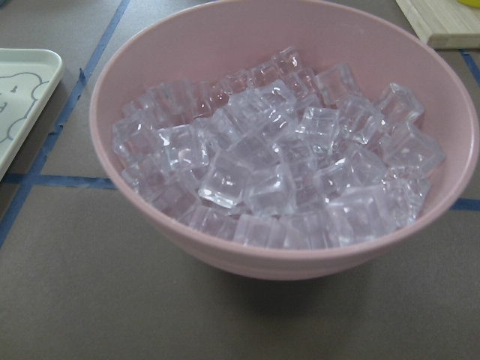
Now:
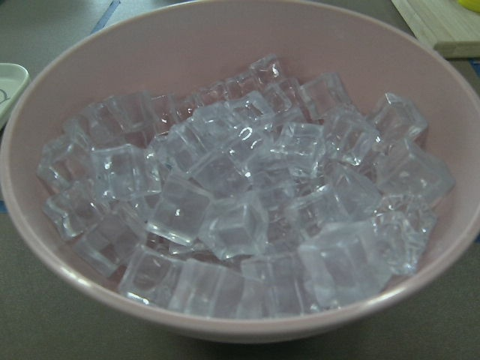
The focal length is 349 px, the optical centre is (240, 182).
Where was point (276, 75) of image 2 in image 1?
[295, 65]
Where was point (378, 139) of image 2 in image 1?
[383, 121]
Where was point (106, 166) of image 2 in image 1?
[167, 143]
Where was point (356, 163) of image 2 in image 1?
[364, 142]
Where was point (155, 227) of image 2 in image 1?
[208, 192]
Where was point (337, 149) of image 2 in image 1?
[350, 130]
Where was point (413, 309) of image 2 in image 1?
[409, 263]
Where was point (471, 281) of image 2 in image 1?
[456, 241]
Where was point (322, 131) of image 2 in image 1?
[338, 115]
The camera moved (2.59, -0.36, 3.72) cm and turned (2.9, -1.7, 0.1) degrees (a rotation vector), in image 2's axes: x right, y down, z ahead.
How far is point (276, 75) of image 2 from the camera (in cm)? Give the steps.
Same point in image 1: (295, 65)
Lens distortion: small
Without the rotation = (295, 65) rotated by (-2.9, 1.7, -0.1) degrees = (305, 84)
Disparity in x = 305 - 276 = 29 px
Pixels from centre = 305 - 240 = 65 px
Depth = (focal length × move right - pixels from centre × move ahead) / disparity = (349 × 2.59 - 65 × 3.72) / 29 = (903.91 - 241.8) / 29 = 662.11 / 29 = 22.8 cm
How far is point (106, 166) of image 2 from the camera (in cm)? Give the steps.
Same point in image 1: (167, 143)
Lens distortion: small
Without the rotation = (167, 143) rotated by (-2.9, 1.7, -0.1) degrees = (178, 161)
Disparity in x = 178 - 106 = 72 px
Pixels from centre = 178 - 240 = -62 px
Depth = (focal length × move right - pixels from centre × move ahead) / disparity = (349 × 2.59 - (-62) × 3.72) / 72 = (903.91 - (-230.64)) / 72 = 1134.55 / 72 = 15.8 cm
